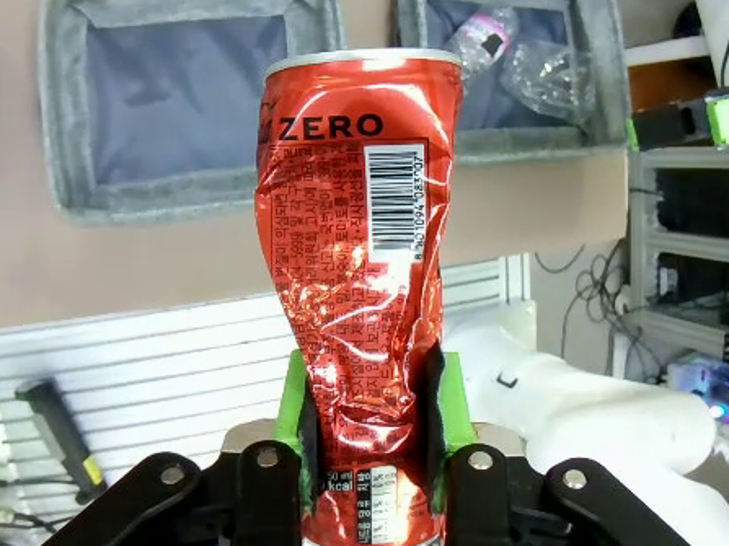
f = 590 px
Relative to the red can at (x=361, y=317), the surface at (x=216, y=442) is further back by 648 mm.
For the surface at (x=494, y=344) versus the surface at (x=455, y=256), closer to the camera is the surface at (x=455, y=256).
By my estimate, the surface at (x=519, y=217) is 733 mm from the camera.
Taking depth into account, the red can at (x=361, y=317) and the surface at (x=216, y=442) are 715 mm apart.
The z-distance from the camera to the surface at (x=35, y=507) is 680 mm.
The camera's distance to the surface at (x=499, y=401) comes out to 749 mm.
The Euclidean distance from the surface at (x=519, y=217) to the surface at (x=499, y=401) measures 239 mm.
